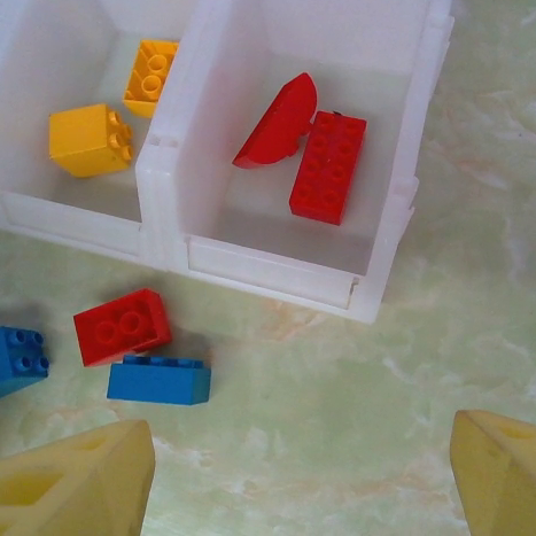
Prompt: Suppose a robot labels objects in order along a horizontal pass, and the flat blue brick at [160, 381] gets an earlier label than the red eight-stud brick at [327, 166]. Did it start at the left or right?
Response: left

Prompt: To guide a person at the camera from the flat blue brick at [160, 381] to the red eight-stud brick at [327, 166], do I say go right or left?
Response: right

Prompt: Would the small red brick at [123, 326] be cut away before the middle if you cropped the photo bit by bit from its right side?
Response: no

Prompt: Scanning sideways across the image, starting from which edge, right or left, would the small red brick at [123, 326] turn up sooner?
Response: left

